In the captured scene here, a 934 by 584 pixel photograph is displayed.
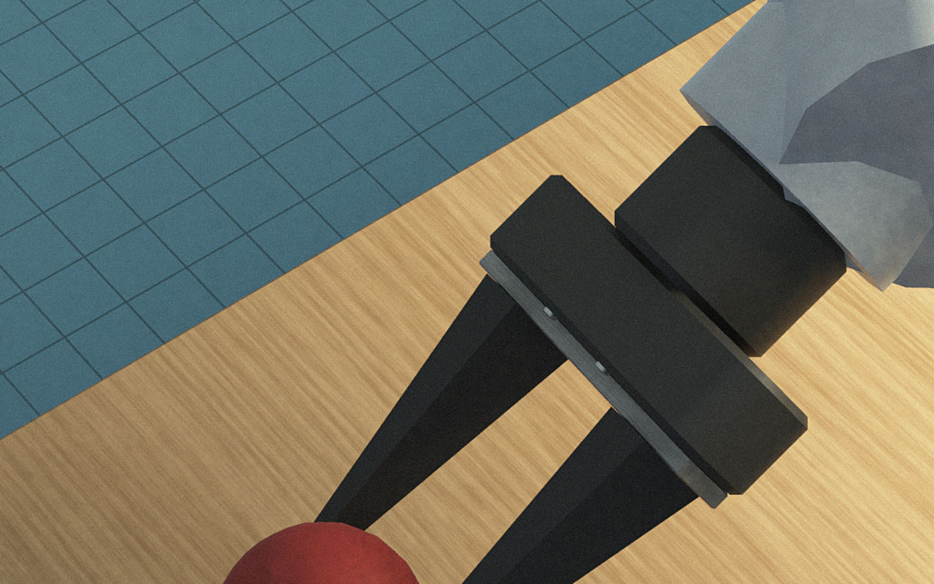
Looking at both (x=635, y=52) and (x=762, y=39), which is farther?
(x=635, y=52)

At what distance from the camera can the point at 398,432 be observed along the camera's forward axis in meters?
1.04

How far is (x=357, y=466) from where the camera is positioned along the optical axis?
1049 millimetres

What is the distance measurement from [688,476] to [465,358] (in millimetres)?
100

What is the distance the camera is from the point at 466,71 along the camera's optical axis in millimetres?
2148

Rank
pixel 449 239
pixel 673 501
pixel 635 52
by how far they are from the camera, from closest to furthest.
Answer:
pixel 673 501 < pixel 449 239 < pixel 635 52

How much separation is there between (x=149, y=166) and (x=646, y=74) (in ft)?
2.67

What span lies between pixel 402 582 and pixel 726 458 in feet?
0.35

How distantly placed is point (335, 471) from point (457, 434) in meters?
0.16

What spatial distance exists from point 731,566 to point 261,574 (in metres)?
0.23

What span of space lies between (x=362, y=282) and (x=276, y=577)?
0.27 m

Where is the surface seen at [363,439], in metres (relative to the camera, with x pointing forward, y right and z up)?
(1.214, -0.035, -0.050)

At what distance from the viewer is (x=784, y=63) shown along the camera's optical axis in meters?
0.98

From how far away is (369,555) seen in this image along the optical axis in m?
1.00

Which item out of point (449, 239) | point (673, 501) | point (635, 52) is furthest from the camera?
point (635, 52)

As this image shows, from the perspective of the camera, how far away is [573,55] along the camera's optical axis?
215.8cm

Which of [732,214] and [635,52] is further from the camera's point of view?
[635,52]

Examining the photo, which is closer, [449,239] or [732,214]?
[732,214]

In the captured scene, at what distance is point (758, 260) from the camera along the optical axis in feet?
3.25

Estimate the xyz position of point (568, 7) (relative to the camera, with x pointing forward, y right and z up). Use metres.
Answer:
(2.183, 0.062, 0.174)

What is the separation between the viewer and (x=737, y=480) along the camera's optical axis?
96.9 cm

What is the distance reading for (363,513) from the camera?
104.8 centimetres

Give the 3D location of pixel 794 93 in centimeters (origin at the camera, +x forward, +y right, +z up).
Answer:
(97.3, 9.0, 5.4)
